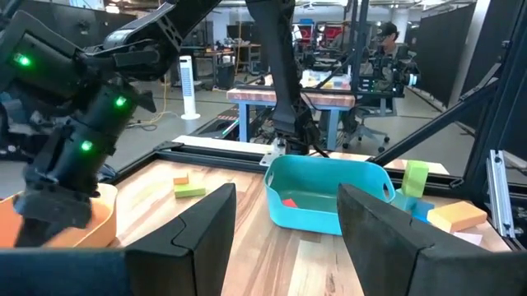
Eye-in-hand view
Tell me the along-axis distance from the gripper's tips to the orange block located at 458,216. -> 16.7 cm
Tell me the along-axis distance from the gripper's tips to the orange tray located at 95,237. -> 20.8 cm
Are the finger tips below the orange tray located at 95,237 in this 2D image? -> no
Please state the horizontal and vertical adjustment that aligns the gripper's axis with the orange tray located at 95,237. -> 24.7 cm to the left, 18.5 cm down
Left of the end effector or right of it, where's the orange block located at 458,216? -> right
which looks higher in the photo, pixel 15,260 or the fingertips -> the fingertips
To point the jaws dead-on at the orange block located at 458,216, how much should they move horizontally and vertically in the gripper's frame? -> 21.4 cm to the right, 12.2 cm down
